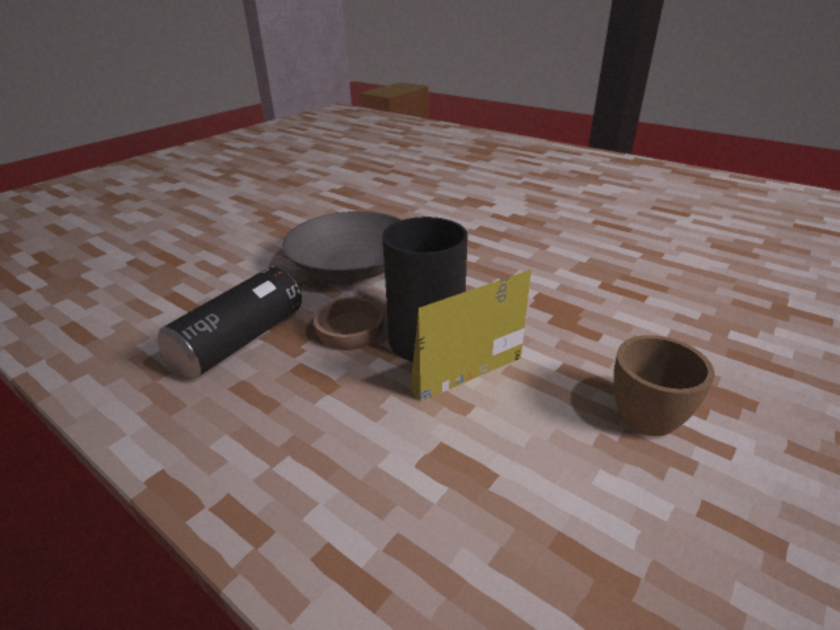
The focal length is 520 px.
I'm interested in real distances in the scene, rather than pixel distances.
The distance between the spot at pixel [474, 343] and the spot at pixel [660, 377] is 154 millimetres.
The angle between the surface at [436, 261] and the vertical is 0 degrees.
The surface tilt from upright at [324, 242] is 52 degrees.
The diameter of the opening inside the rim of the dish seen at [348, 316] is 61 millimetres.
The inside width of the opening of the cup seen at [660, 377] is 59 millimetres.
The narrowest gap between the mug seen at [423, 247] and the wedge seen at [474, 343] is 17 millimetres.
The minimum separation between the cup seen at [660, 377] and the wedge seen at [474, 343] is 84 millimetres.
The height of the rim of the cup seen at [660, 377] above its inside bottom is 54 millimetres.
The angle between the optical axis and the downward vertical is 56 degrees.
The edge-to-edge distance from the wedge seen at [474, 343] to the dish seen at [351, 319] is 73 millimetres.
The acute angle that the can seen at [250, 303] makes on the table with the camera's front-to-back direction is 34 degrees.
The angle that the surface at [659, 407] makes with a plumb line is 6 degrees.
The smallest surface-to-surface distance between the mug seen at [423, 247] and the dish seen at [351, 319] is 6 millimetres.
